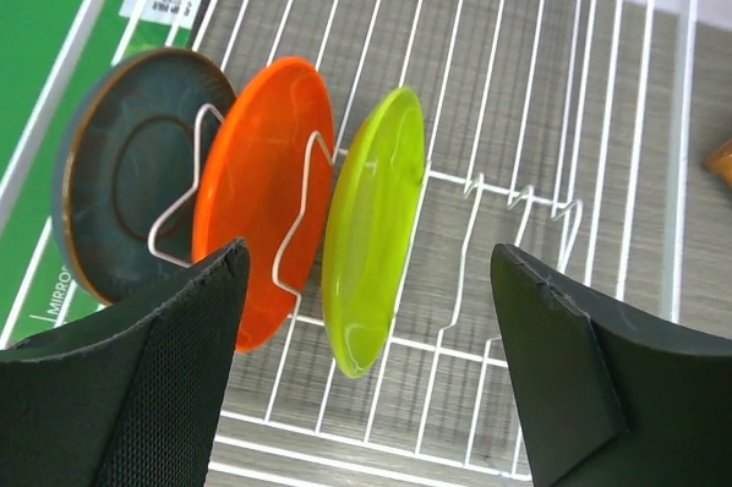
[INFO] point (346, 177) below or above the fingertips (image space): above
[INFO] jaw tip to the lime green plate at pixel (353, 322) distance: 9 centimetres
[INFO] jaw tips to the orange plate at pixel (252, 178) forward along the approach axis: 7 centimetres
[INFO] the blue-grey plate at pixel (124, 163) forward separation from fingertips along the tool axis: 8 centimetres
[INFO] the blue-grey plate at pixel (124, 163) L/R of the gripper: left
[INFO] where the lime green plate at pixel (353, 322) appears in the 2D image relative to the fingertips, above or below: below
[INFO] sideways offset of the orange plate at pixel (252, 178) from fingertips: left by 6 centimetres
